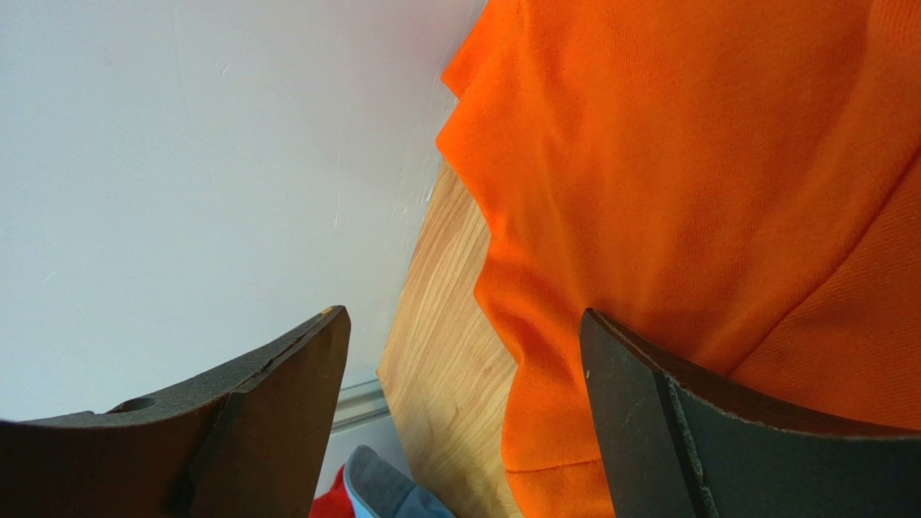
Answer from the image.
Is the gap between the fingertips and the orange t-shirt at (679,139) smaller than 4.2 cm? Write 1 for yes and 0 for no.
0

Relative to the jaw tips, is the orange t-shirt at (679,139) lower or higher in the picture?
higher

